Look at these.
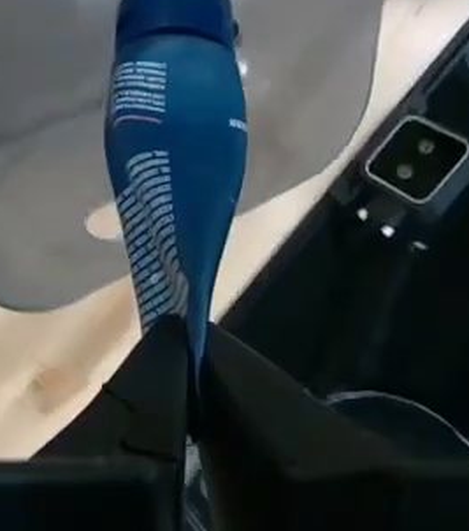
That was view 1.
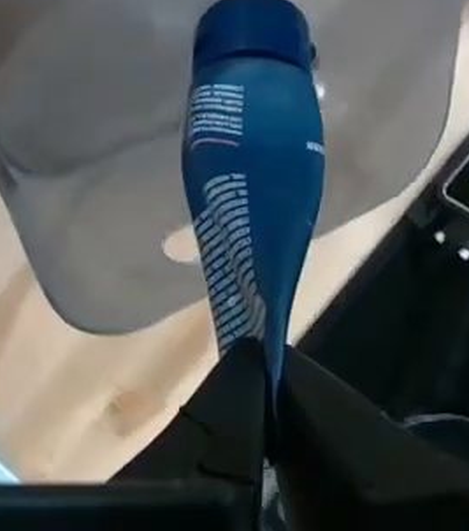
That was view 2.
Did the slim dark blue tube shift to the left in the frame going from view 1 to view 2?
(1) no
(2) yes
1
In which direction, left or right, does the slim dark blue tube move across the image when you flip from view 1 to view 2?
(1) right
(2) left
1
